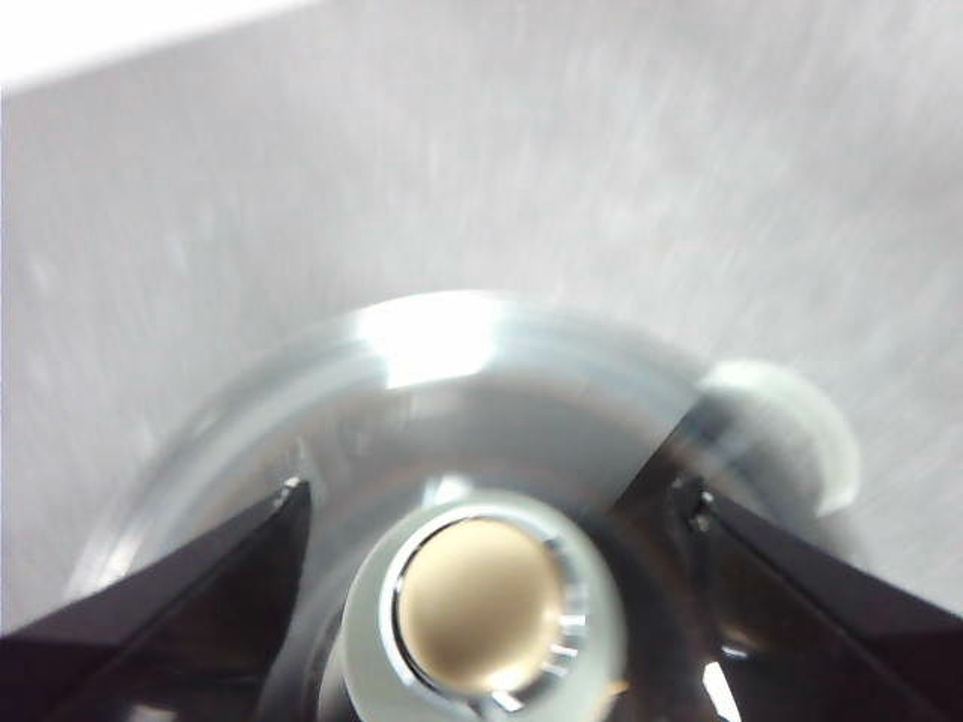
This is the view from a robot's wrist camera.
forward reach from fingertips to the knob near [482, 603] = 0.017 m.
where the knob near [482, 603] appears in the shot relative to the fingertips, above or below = Below.
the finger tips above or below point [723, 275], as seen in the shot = Below.
